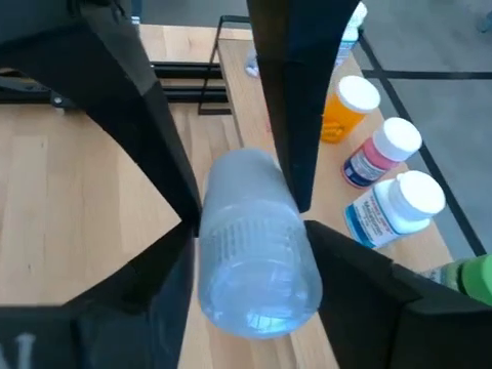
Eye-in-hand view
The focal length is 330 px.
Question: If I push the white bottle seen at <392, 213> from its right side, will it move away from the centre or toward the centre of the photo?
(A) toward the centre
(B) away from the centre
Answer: A

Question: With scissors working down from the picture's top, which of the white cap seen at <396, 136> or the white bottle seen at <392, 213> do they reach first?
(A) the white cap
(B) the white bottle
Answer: A

